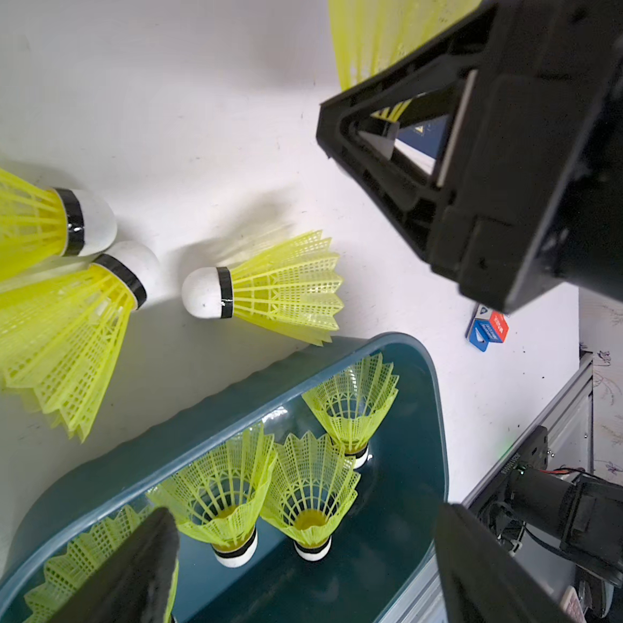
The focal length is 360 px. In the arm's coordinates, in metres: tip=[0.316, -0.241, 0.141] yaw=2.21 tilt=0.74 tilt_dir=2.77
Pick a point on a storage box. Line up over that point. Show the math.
Storage box: pixel (429, 436)
Spot straight below the gripper: (216, 438)
Gap right in the image: about 0.160 m
Gap up in the image: about -0.044 m
Image right, in the arm's axes = (cos(yaw), sin(yaw)) = (cos(2.21), sin(2.21)) = (-0.597, 0.803)
Image up, in the arm's axes = (-sin(yaw), cos(yaw)) = (-0.803, -0.597)
Move = gap right * image right + gap up * image up = 0.160 * (-0.597, 0.803) + (-0.044) * (-0.803, -0.597) = (-0.060, 0.155) m
Goal = tip + move = (0.316, -0.241) + (-0.060, 0.155) = (0.256, -0.086) m
Length of the move = sqrt((-0.060)^2 + 0.155^2) = 0.166 m
Lined up to begin with (within 0.02 m)? 0.166 >= 0.02, so no
